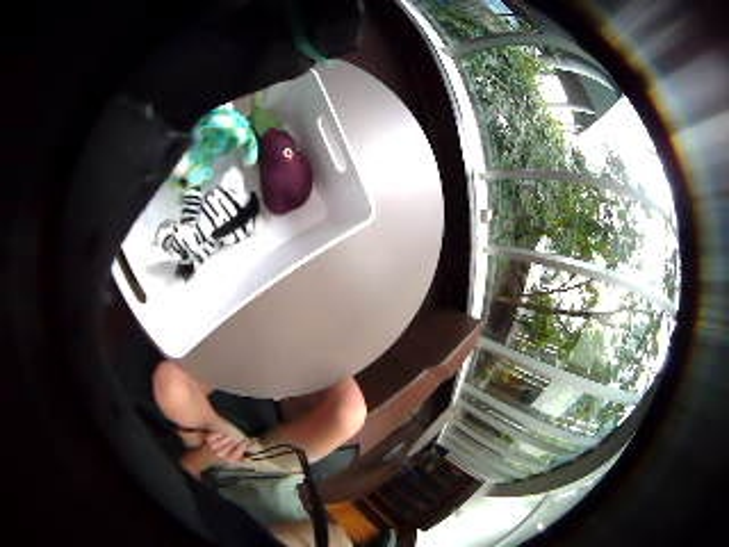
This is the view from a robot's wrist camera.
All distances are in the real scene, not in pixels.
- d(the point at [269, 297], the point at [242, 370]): 19.9cm.
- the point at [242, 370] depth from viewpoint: 29.3cm.
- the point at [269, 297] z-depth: 32.3cm.
